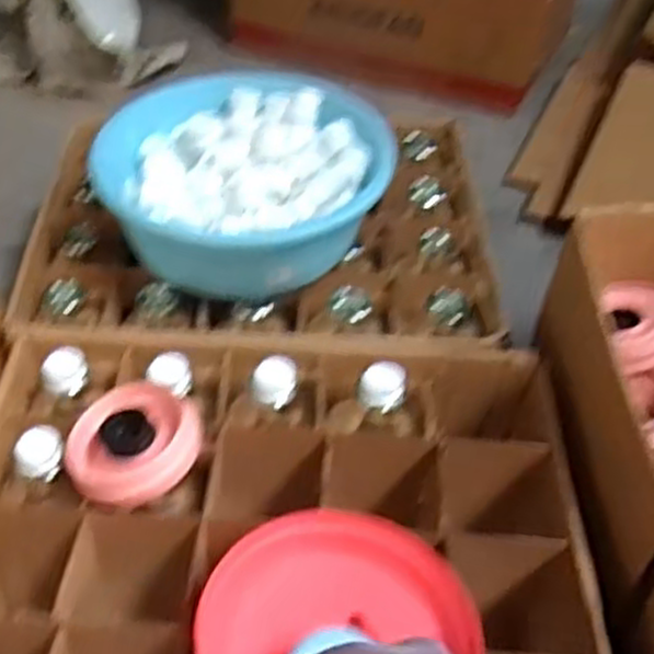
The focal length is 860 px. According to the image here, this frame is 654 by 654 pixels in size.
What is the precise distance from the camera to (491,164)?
5.954ft

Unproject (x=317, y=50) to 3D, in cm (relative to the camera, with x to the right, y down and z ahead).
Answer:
(-2.9, -62.8, 202.0)

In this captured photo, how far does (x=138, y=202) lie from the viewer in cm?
106.7

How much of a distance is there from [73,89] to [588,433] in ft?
4.79

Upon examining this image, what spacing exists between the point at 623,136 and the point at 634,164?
67mm

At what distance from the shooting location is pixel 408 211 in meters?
1.28

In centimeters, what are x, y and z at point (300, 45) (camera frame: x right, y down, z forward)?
(-6.6, -64.1, 201.7)

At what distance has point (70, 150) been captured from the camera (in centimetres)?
127.9

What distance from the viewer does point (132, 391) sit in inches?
34.33

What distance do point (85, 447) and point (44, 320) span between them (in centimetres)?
26.9

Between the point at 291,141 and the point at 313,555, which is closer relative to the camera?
the point at 313,555

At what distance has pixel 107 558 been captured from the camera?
0.91 m

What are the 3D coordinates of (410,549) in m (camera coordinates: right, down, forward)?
(0.071, 0.193, 0.747)

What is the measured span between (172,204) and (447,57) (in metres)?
1.06

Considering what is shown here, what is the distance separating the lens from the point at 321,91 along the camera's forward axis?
1190 millimetres

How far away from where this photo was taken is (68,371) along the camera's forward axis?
95.0 cm

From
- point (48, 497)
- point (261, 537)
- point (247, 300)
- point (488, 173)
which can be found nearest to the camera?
point (261, 537)

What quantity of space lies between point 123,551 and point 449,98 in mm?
1410

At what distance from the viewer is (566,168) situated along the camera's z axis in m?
1.71

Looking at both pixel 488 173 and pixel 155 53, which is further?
pixel 155 53

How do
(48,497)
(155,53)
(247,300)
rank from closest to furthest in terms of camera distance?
(48,497) → (247,300) → (155,53)

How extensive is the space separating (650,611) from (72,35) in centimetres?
159.2

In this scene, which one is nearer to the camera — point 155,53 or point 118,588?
point 118,588
